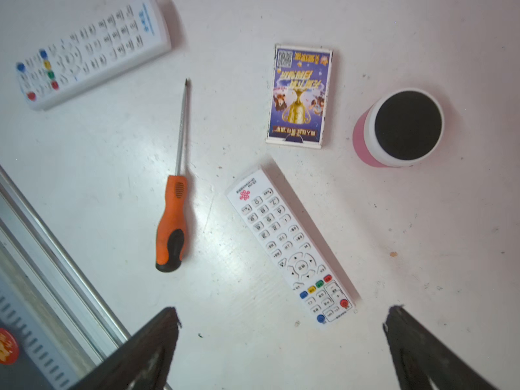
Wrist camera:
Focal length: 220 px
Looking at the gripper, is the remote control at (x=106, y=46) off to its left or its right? left
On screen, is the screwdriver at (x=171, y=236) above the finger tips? yes
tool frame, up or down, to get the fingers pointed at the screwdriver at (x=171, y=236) down
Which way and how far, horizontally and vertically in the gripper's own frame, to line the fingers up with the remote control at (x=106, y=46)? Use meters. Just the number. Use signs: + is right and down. (-0.178, -0.114)
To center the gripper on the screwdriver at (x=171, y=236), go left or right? left
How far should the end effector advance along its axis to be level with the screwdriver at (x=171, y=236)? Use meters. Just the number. 0.131
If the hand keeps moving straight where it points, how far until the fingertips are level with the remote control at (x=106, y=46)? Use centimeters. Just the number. 20.7
